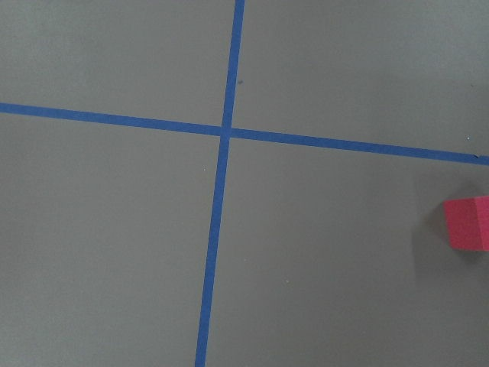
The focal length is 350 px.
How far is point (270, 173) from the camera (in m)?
0.371
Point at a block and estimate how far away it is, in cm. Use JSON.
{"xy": [466, 214], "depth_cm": 33.6}
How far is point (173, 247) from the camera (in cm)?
36.3
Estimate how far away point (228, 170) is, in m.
0.371
